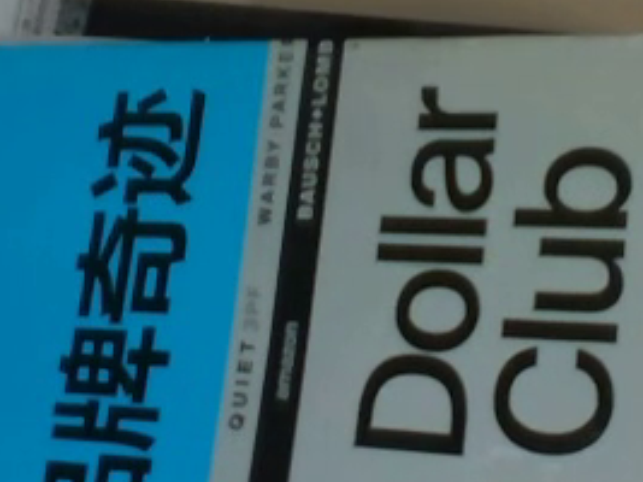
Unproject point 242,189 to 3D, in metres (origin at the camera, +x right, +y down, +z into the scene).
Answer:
(-0.016, -0.011, 0.298)

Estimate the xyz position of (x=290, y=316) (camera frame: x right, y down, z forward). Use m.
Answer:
(-0.006, 0.015, 0.288)

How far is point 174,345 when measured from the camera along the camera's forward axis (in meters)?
0.294

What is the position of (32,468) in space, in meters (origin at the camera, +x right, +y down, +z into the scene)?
(-0.057, 0.045, 0.296)

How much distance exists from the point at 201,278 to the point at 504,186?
6.5cm

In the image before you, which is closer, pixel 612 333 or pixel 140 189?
pixel 612 333

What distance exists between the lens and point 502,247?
274 mm

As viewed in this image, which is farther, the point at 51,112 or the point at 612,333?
the point at 51,112

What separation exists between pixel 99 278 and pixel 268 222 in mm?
37

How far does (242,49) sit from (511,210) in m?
0.071

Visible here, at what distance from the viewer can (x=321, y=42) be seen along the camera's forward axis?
300 millimetres

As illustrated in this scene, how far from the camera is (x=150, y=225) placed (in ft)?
0.993

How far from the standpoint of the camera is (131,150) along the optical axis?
0.308m

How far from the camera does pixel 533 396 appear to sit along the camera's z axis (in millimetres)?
265

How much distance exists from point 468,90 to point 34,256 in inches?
3.83

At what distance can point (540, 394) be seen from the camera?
0.264 metres

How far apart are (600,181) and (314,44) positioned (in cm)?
6.9

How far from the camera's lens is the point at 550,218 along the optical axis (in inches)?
10.69

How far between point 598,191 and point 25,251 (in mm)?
121

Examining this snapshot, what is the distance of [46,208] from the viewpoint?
0.311m

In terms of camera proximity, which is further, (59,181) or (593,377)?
(59,181)
